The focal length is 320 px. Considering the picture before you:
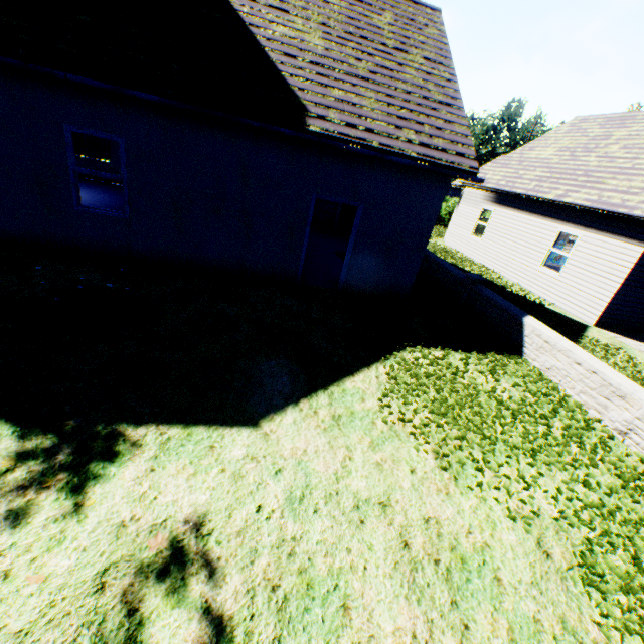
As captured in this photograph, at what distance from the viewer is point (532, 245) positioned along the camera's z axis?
1337cm

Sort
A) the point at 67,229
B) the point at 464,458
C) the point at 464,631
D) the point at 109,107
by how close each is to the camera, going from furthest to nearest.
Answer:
the point at 67,229
the point at 109,107
the point at 464,458
the point at 464,631

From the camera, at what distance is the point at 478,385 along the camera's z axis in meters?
5.82

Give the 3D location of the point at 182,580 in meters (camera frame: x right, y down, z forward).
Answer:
(-1.06, 1.96, 2.45)

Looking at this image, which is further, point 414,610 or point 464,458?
point 464,458

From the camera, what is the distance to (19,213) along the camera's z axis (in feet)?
21.9

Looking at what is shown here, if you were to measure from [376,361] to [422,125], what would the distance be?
19.1 feet

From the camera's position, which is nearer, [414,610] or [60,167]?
[414,610]

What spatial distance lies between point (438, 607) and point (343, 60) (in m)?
10.0

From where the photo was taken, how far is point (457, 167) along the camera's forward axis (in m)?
7.36

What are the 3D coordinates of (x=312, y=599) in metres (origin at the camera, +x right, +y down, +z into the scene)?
(-0.07, 2.17, 2.52)

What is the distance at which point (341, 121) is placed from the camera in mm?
6898

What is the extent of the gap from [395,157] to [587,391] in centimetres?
587

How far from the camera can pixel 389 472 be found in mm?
3742

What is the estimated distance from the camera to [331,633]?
236cm

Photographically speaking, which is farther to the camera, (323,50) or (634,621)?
(323,50)

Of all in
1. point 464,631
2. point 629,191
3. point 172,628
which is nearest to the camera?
point 172,628

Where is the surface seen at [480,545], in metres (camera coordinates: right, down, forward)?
(1.57, 2.22, 3.19)

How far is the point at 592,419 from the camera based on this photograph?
5520 mm

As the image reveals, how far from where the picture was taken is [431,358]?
20.8ft

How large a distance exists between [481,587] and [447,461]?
1.34 metres

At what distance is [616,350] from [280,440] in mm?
10112

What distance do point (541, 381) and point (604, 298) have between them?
6588mm
